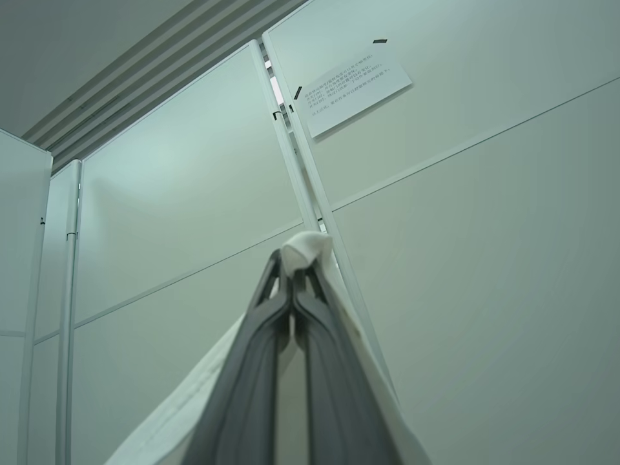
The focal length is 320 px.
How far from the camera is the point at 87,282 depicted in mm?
912

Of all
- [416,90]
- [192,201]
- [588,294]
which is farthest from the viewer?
[192,201]

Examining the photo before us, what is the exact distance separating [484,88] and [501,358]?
459 millimetres

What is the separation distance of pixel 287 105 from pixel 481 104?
1.411 ft

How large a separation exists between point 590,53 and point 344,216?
1.563ft

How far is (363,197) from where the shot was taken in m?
0.638

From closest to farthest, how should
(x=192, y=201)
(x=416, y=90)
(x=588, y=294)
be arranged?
(x=588, y=294) → (x=416, y=90) → (x=192, y=201)

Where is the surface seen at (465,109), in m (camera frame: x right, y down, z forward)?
(0.284, -0.226, 0.600)

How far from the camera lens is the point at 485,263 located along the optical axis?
51.8 cm

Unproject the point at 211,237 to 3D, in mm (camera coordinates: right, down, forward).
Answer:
(-248, 12, 780)

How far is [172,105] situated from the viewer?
997mm

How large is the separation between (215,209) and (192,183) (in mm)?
128

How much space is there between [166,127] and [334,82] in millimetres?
564

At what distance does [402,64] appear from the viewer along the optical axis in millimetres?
686

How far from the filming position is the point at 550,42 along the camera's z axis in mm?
555

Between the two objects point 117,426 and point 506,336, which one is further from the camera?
point 117,426

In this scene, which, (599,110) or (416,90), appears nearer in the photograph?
(599,110)

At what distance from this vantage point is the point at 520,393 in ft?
1.534

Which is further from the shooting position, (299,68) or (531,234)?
(299,68)

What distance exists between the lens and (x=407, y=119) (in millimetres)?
648

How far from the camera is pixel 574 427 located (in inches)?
17.50

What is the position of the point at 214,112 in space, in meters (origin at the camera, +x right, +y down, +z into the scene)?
(-0.279, -0.352, 0.905)

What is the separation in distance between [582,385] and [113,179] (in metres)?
1.244
